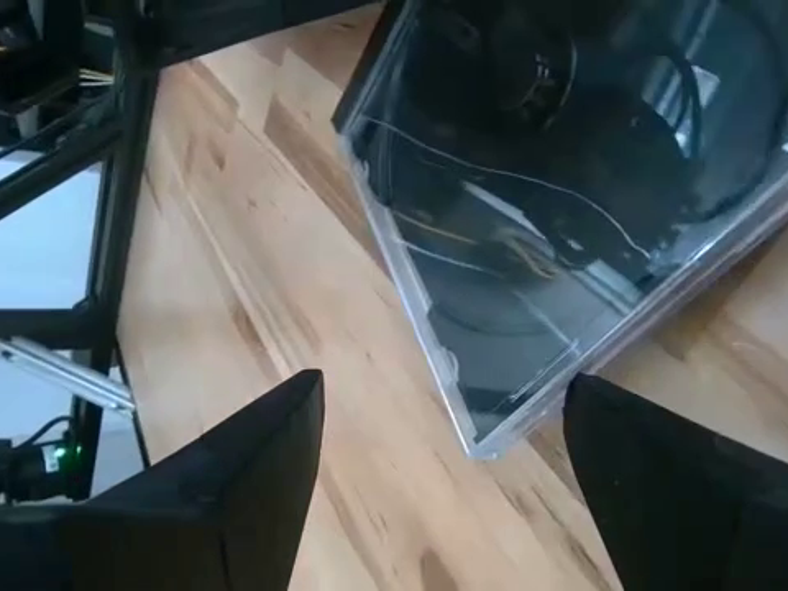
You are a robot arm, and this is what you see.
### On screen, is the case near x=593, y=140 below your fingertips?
no

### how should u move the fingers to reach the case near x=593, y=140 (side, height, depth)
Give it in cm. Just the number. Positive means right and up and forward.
3.8, 4.6, 4.1

